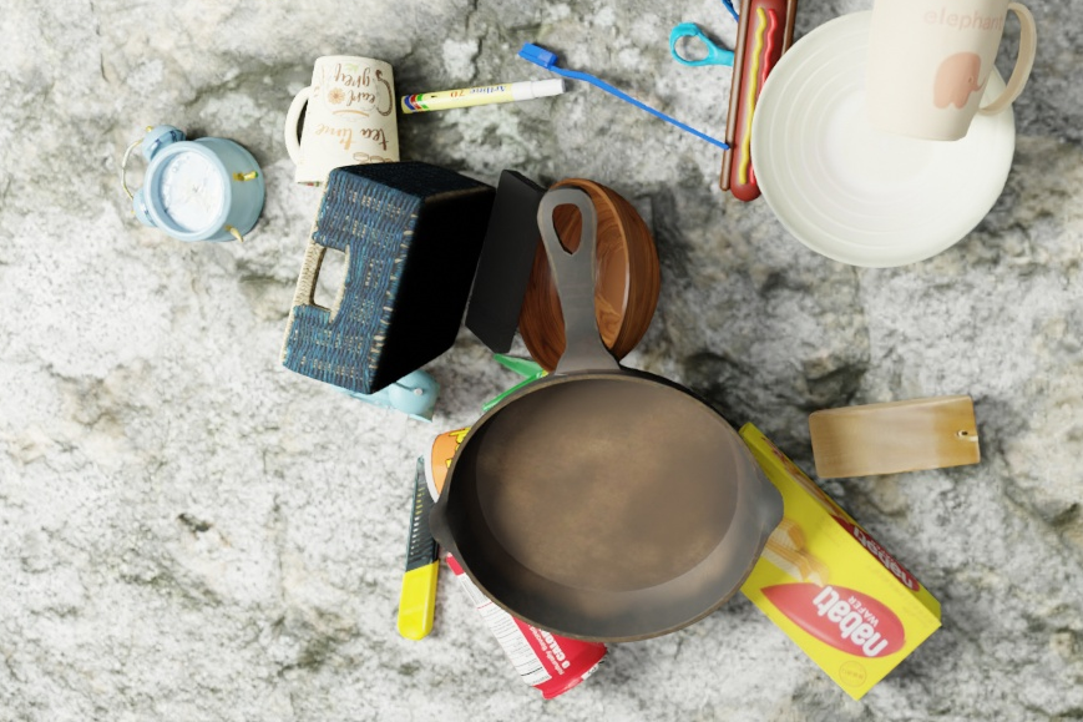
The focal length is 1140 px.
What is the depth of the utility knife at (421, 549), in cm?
94.8
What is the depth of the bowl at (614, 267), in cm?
85.3
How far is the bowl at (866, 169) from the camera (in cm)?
80.9
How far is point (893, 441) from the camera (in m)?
0.818
